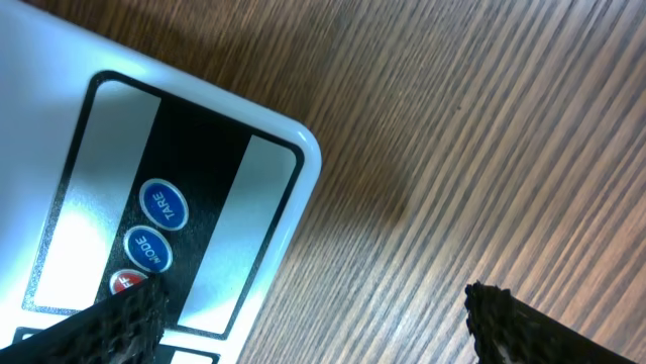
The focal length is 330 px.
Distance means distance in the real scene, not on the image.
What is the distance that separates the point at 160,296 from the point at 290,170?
52mm

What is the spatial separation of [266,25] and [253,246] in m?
0.066

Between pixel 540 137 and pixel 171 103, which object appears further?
pixel 540 137

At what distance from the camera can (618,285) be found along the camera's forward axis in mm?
146

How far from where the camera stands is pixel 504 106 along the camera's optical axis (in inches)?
4.58

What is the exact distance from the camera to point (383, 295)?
0.419 ft

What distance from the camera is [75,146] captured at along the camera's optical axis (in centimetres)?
7.8

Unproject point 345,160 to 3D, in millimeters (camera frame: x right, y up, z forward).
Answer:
(8, 8, 112)

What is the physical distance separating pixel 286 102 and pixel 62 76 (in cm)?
5.7

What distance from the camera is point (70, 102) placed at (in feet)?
0.248

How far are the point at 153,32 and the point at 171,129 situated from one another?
3.3cm

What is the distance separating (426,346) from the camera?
0.137 meters

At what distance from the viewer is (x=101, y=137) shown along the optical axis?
0.079 metres

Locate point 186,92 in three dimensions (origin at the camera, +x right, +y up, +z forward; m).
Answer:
(-0.034, 0.023, 0.082)

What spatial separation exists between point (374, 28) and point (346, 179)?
4.9 cm

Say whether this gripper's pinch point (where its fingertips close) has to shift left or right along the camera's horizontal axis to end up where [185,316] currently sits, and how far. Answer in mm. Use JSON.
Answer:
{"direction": "left", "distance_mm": 41}

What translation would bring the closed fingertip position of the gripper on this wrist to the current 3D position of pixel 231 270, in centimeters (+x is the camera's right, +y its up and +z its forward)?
(-2.6, 0.8, 0.2)

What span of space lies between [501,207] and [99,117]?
0.440ft

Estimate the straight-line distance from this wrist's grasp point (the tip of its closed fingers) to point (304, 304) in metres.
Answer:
0.031

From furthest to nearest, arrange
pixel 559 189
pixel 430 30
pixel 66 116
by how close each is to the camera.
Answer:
pixel 559 189 → pixel 430 30 → pixel 66 116

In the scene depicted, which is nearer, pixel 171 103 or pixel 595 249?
pixel 171 103

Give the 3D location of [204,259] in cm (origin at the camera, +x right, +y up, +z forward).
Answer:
(-3.4, -2.2, 9.5)

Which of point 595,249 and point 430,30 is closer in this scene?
point 430,30

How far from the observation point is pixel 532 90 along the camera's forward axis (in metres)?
0.116

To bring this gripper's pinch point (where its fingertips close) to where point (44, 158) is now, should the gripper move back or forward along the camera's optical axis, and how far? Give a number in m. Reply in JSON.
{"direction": "back", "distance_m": 0.018}

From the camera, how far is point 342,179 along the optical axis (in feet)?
0.373

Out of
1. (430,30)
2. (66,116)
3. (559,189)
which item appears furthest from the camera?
(559,189)
